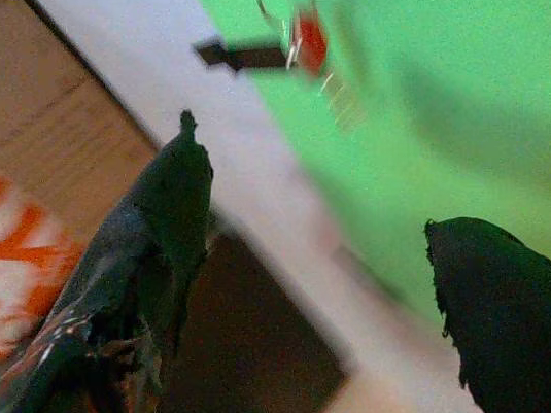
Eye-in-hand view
closest to cam between pixel (111, 106) and pixel (483, 382)?
1) pixel (483, 382)
2) pixel (111, 106)
1
I'm trying to figure out how much farther back pixel (409, 83) is than pixel (513, 245). Any idea?
1) 7 centimeters
2) 2 centimeters
3) 4 centimeters
1
Check whether the distance from the camera to pixel (60, 123) exceeds 100 centimeters.
1) No
2) Yes
1
How much is the distance from pixel (60, 123) to pixel (111, 106)?
1) 3 centimeters
2) 7 centimeters
2
Determine the distance from pixel (409, 83) to pixel (513, 245).
1) 9 centimeters
2) 14 centimeters
1
Measure pixel (203, 155) to pixel (483, 382), straight line.
1) 4 centimeters
2) 3 centimeters
3) 12 centimeters
4) 7 centimeters
4
